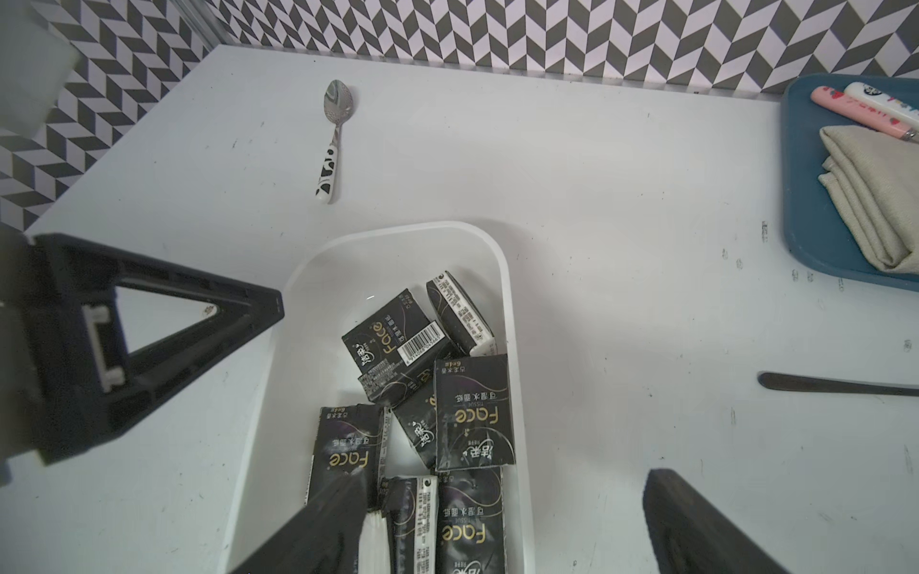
(1) Find the black-and-white handle in the camera frame (x right, y down, z forward) and report its coordinates in centimetres.
Solution: (-16.1, -12.3, 35.4)
